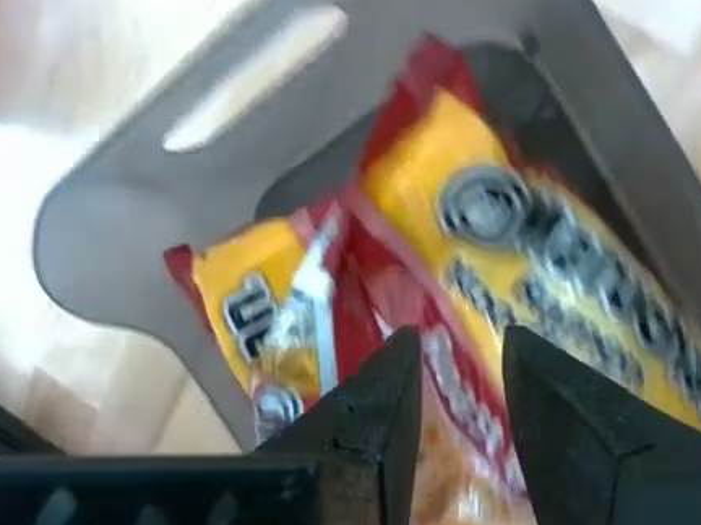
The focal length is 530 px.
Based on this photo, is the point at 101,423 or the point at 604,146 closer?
the point at 604,146

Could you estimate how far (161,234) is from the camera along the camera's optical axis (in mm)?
239

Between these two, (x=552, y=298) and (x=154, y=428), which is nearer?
(x=552, y=298)

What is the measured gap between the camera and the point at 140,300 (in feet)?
0.829

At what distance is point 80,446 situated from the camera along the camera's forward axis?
28.4 cm

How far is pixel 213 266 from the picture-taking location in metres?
0.158

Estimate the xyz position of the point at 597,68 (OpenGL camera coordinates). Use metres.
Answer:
(0.081, 0.064, -0.162)

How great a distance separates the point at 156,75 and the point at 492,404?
18.5cm

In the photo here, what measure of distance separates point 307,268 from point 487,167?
5.6 cm

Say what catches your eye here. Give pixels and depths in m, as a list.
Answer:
- red-and-yellow Maruchan packet [573, 284]: 0.129 m

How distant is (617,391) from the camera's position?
7.1 cm

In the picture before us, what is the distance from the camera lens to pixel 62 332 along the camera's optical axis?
27.5 centimetres

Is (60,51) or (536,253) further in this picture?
(60,51)

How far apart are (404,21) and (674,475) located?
0.567ft

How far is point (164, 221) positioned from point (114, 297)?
0.163 ft

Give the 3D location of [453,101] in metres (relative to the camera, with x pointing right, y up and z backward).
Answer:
(0.027, 0.043, -0.136)

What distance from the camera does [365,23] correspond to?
0.614 feet

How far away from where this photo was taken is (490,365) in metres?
0.134
